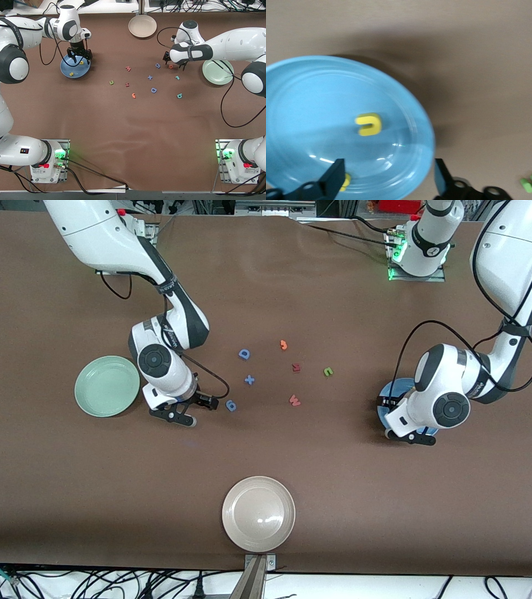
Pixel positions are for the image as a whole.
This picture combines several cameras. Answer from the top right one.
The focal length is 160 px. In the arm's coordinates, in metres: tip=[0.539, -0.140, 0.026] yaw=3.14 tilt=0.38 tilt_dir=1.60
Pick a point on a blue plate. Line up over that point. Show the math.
Blue plate: at (303, 96)
Where the gripper would land: (391, 144)
Offset right in the image ≈ -0.084 m
Offset up in the image ≈ 0.065 m
Image right, in the arm's axes = (cos(yaw), sin(yaw)) = (cos(3.14), sin(3.14)) = (-1.000, 0.002)
Image up, in the arm's axes = (-sin(yaw), cos(yaw)) = (-0.002, -1.000)
Move = offset right × image right + offset up × image up = -0.084 × (-1.000, 0.002) + 0.065 × (-0.002, -1.000) = (0.084, -0.065) m
Goal = tip + move = (0.539, -0.140) + (0.084, -0.065) = (0.623, -0.205) m
Distance to move = √(0.084² + (-0.065)²) = 0.106 m
Lined up before moving (within 0.02 m)? 0.106 ≥ 0.02, so no
